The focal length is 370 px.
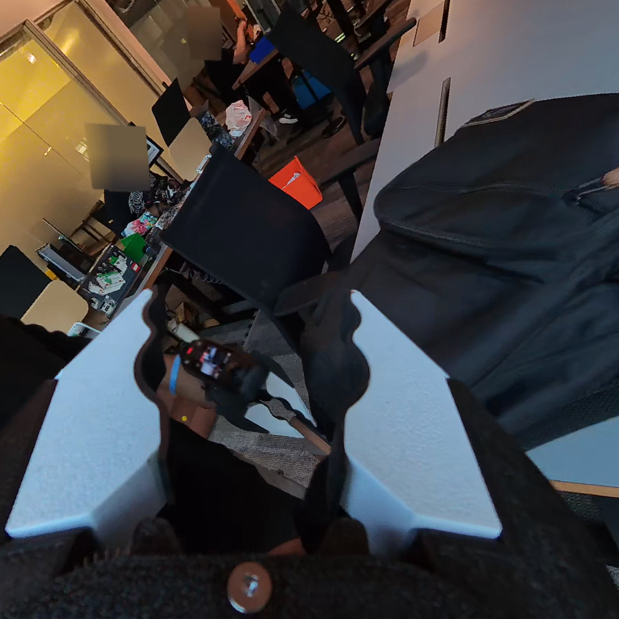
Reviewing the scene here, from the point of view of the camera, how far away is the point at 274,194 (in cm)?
128.5

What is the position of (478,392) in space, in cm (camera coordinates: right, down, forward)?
(16.2, 8.5, 39.8)

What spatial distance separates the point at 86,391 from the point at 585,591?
0.312 ft

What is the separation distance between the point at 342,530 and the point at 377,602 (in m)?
0.012

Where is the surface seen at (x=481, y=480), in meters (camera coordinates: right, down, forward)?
(0.030, 0.031, 0.071)

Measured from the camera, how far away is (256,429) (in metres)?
0.444

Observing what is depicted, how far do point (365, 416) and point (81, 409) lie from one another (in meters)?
0.062

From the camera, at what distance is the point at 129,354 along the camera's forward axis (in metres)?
0.092

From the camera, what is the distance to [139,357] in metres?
0.091

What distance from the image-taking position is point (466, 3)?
140.2 centimetres

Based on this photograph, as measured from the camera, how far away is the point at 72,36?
13.324 feet

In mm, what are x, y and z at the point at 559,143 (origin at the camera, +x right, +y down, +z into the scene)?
(242, -162, 426)

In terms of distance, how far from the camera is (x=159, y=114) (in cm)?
196.6

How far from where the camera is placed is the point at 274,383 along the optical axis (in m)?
0.456

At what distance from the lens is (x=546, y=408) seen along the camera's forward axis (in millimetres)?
390
